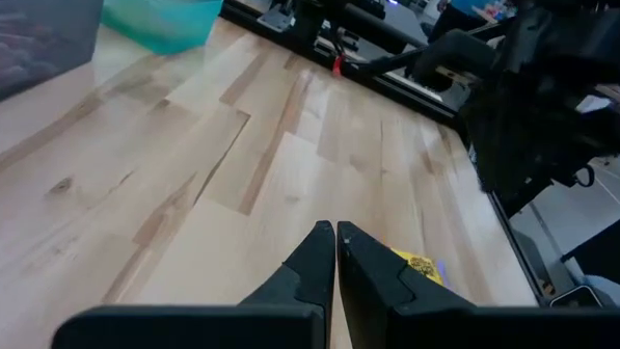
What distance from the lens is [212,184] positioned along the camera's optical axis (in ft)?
0.954

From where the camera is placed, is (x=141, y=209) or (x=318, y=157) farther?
(x=318, y=157)

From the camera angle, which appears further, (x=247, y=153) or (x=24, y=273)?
(x=247, y=153)

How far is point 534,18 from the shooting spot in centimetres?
27.3

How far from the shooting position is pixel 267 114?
0.417 meters

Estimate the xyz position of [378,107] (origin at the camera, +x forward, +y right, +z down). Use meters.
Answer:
(0.591, 0.120, -0.117)

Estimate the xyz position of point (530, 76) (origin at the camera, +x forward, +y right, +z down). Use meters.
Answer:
(0.256, 0.167, -0.075)

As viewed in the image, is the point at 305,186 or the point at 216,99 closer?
the point at 305,186

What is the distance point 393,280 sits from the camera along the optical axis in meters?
0.067

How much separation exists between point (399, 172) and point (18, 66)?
404 mm

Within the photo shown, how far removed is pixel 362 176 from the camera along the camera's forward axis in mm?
402

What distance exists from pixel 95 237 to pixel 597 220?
337.0 centimetres

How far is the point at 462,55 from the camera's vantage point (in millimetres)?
246

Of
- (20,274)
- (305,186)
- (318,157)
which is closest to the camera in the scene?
(20,274)

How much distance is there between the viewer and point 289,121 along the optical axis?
42.6 centimetres

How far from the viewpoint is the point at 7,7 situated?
0.759ft

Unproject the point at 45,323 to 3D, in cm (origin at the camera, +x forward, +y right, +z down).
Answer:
(16.8, -13.6, 7.6)

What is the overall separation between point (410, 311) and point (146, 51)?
45.4 cm

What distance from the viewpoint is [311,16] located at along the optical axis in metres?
0.606

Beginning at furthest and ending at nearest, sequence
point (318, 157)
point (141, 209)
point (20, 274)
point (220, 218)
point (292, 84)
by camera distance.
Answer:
point (292, 84)
point (318, 157)
point (220, 218)
point (141, 209)
point (20, 274)

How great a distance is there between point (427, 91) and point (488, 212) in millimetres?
344

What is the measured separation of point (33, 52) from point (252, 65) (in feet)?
0.918

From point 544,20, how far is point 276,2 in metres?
0.565
